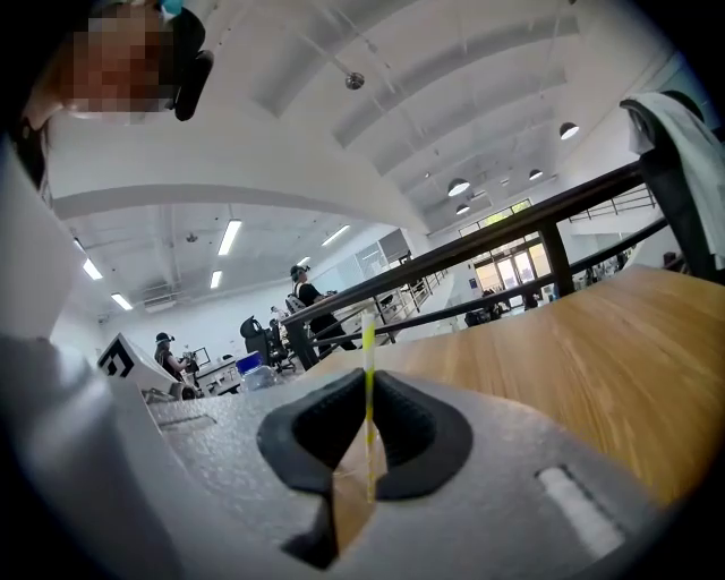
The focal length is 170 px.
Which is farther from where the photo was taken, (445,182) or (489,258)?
(489,258)

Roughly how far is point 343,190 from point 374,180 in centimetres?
152.8

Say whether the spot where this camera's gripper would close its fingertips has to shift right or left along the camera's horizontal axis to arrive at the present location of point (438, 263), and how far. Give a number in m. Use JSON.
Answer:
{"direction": "right", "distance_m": 0.272}

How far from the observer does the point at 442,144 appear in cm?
327.3

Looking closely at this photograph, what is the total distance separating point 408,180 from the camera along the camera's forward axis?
14.607 feet

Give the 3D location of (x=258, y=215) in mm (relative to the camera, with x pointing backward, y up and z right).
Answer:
(-3479, 1669, -2475)

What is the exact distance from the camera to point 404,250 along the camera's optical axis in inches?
203.44

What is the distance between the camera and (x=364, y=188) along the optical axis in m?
3.012

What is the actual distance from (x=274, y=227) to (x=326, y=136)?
261.8 cm

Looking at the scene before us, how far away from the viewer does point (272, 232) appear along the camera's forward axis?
4241mm

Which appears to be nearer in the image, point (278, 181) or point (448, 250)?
point (448, 250)

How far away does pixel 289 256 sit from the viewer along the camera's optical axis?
5.438 m

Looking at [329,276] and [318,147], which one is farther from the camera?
[329,276]

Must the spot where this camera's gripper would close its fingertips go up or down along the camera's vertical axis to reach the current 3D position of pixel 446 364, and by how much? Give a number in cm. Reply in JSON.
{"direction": "down", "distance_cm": 12.6}

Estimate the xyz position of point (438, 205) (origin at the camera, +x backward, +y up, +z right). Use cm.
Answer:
(-577.3, 304.6, 277.1)

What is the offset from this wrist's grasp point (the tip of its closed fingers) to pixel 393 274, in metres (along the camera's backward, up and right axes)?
(-0.581, 0.103, 0.124)

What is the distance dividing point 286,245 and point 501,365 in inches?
222.04

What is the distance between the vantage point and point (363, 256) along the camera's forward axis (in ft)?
17.807

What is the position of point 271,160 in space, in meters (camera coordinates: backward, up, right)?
(-1.478, 1.377, -1.013)

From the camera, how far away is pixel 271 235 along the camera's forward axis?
4316 millimetres

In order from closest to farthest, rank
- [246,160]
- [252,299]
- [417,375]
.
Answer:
[417,375] < [246,160] < [252,299]

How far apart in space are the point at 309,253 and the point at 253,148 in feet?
14.834

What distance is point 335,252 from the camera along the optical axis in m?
5.677

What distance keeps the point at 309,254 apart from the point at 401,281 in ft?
18.496

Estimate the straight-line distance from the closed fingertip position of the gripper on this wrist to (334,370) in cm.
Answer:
56.6

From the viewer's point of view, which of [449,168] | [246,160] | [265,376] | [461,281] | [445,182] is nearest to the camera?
[265,376]

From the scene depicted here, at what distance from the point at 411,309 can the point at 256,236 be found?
4347 mm
